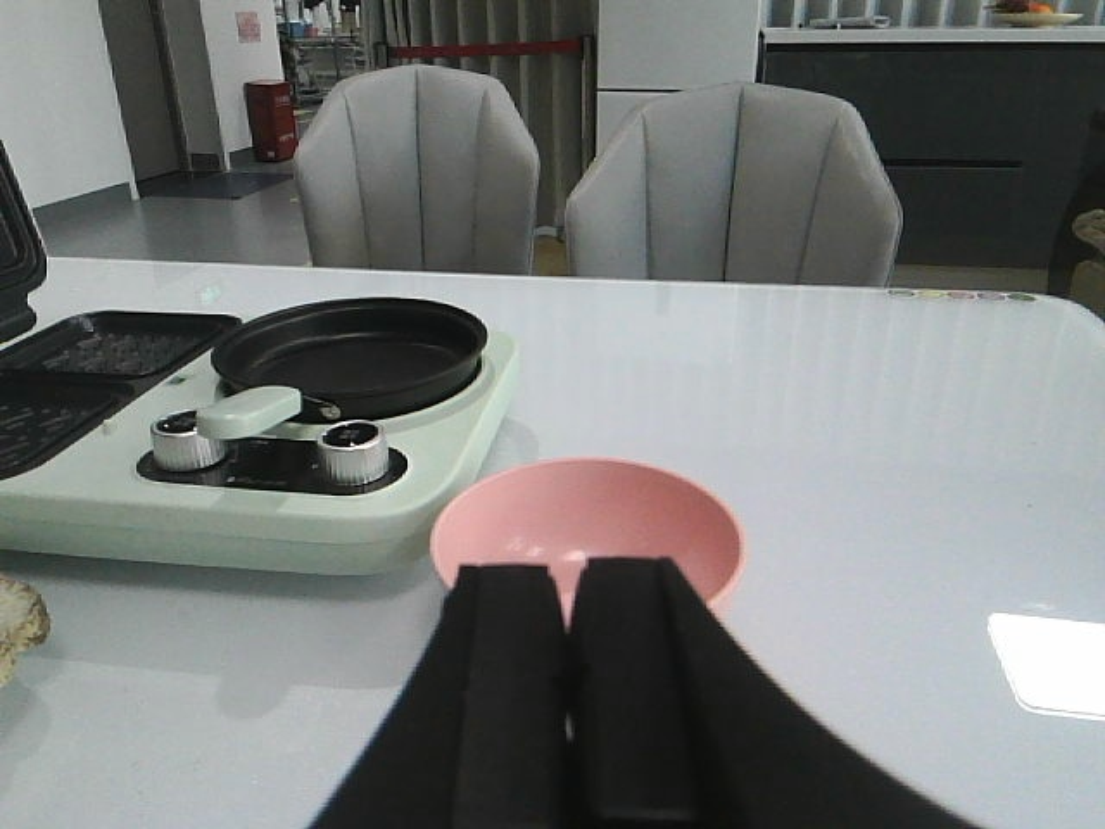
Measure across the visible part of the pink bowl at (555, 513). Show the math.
True span ≈ 13.1 cm
Opposite edges: (430, 544), (739, 530)
Span in the image = √((739 − 430)² + (544 − 530)²) = 309 px
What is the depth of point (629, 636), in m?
0.097
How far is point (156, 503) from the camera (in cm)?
39.2
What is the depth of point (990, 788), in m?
0.311
